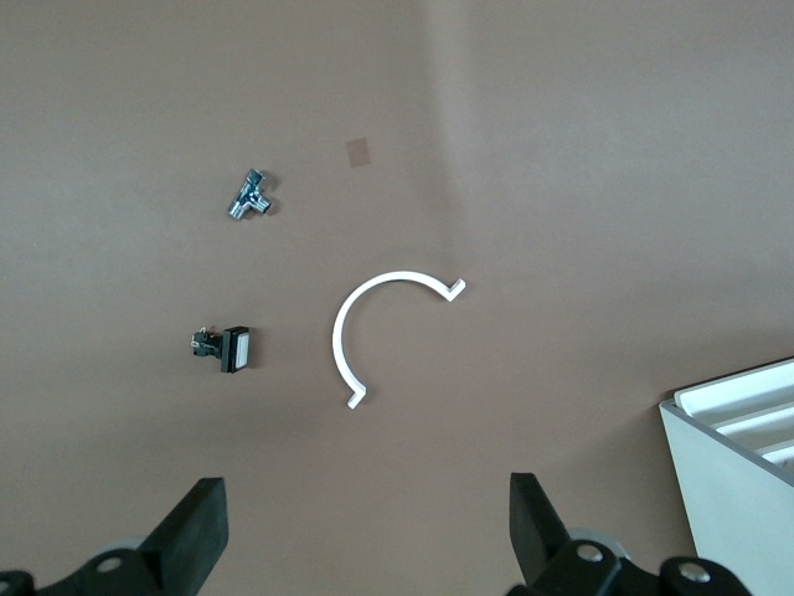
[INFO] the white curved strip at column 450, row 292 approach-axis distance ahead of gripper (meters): 0.40
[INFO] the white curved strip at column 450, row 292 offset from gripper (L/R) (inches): right 3
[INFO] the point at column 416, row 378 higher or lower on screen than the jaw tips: higher
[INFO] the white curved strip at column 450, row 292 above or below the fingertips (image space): above
